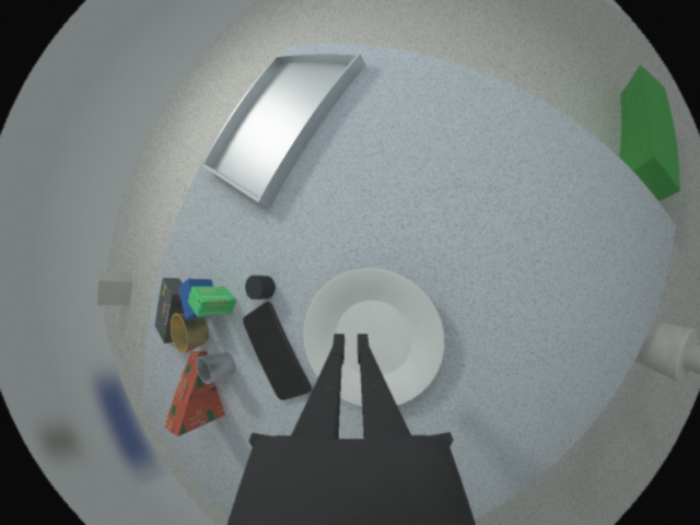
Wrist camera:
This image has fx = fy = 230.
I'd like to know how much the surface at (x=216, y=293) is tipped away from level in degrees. 90 deg
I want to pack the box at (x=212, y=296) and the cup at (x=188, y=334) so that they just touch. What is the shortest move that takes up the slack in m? 0.060 metres
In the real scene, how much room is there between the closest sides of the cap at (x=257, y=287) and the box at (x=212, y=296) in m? 0.054 metres
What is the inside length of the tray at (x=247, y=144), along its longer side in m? 0.285 metres
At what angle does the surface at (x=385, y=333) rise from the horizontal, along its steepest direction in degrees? 0 deg
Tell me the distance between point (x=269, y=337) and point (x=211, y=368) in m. 0.119 metres
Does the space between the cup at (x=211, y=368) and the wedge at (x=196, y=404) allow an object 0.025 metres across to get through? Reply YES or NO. YES
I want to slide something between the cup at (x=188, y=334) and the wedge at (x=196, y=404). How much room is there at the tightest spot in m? 0.016 metres
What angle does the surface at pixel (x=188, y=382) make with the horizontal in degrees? 40 deg
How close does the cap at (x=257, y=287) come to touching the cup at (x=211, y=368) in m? 0.136 metres
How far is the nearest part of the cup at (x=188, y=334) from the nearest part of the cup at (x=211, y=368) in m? 0.034 metres
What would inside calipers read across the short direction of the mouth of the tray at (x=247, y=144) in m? 0.217 metres
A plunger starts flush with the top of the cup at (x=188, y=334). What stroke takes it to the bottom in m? 0.055 metres
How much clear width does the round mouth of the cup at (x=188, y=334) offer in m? 0.069 metres
